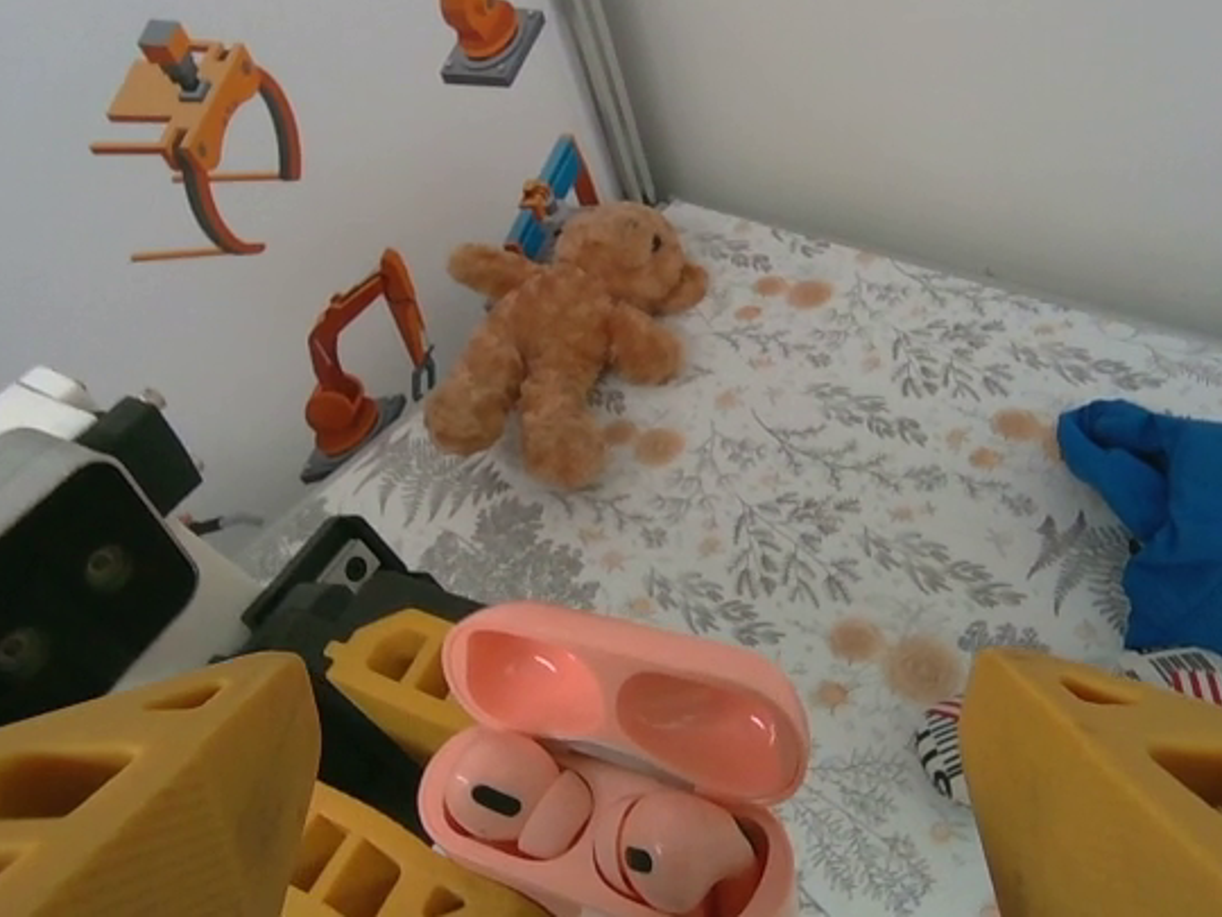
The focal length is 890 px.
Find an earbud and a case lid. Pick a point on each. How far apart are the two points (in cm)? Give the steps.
Earbud: pixel (508, 793), depth: about 13.2 cm
Case lid: pixel (704, 712), depth: about 13.2 cm
Difference across the image: about 3.2 cm
Depth difference = 13.2 - 13.2 = 0.0 cm
Straight-line distance = sqrt(difference across the image^2 + depth difference^2) = sqrt(3.2^2 + 0.0^2) = 3.2 cm
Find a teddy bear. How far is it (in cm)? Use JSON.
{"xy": [569, 318], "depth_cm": 73.6}
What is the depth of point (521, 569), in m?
0.64
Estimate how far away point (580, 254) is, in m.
0.77
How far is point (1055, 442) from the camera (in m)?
0.60
